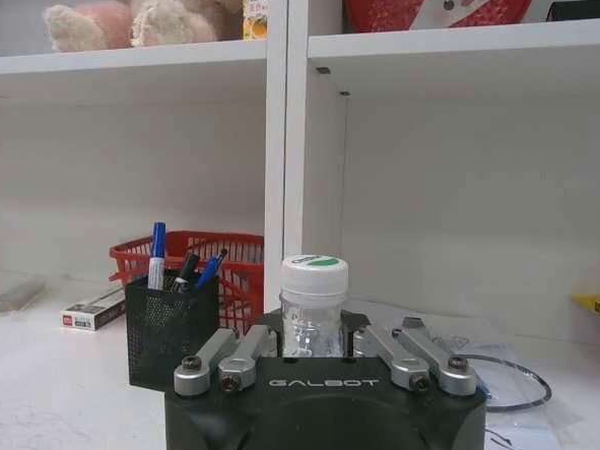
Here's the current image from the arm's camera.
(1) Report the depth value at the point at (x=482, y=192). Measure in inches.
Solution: 21.8 inches
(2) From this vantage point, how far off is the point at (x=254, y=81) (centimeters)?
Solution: 46.5 centimeters
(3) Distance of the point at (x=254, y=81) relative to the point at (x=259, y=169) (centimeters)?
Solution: 18.5 centimeters
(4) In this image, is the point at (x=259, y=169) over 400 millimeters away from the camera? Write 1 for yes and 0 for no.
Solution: 1
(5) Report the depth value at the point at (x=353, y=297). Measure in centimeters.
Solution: 62.0 centimeters
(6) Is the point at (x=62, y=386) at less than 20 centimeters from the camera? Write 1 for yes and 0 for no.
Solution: 0
